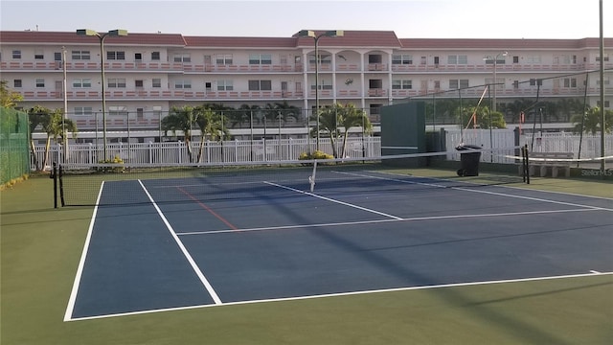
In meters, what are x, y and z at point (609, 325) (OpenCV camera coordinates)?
(2.82, 1.42, 6.19)

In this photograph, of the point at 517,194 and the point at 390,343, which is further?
the point at 517,194

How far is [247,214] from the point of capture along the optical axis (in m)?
15.7

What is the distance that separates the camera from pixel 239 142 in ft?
136

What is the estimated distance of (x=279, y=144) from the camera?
42.2 m

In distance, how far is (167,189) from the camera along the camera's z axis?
24.0 m

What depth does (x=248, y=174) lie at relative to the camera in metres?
30.8

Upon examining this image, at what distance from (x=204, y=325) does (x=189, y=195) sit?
49.4 feet

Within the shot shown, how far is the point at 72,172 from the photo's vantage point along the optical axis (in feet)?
119

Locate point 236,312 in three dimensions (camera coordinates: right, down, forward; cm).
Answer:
(-73, 146, 692)

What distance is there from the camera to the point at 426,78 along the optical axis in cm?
6650

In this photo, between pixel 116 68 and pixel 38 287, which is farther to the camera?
pixel 116 68

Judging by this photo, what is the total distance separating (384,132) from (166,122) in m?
13.6

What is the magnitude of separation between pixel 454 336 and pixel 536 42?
66627 mm

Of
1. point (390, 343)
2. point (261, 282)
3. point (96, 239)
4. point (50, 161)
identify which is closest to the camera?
point (390, 343)

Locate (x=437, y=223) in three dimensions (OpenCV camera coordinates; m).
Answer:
(2.63, 1.03, 13.36)

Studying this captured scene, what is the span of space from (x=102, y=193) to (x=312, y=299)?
17049mm

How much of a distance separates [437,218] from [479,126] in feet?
57.5

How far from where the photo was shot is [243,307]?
7.18 metres

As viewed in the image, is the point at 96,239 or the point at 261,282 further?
the point at 96,239

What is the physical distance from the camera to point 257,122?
5103 centimetres

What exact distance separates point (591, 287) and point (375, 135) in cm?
4599

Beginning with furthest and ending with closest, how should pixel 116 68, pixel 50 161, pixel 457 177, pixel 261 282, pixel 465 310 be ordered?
pixel 116 68 → pixel 50 161 → pixel 457 177 → pixel 261 282 → pixel 465 310
